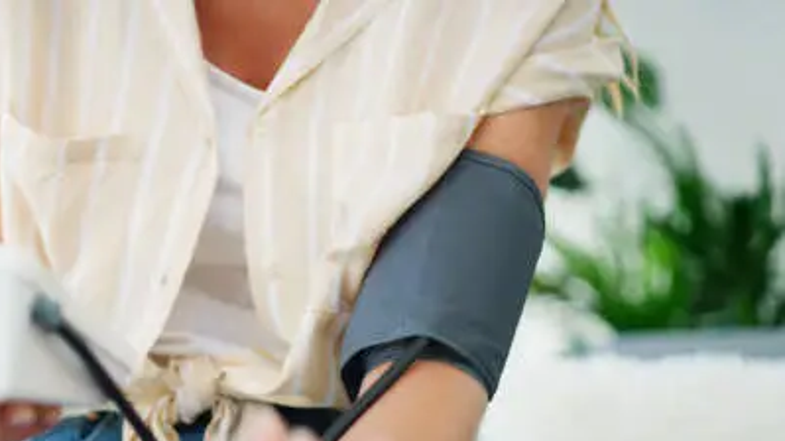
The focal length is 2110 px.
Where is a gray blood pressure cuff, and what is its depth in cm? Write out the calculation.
Pixel: (451, 274)
Edge pixels: (357, 394), (524, 172)
Apparent span = sqrt((524 - 357)^2 + (394 - 172)^2) = 278 px
Physical span: about 16.4 cm
Distance from the camera = focal length * physical span / apparent span = 2110 * 16.4 / 278 = 124.5 cm
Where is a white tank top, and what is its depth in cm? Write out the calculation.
Pixel: (221, 249)
Edge pixels: (213, 355), (235, 79)
Apparent span = sqrt((235 - 213)^2 + (355 - 79)^2) = 277 px
Physical span: about 18.3 cm
Distance from the camera = focal length * physical span / apparent span = 2110 * 18.3 / 277 = 139.4 cm
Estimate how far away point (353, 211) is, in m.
1.321
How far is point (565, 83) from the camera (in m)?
1.305
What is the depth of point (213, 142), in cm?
136.2
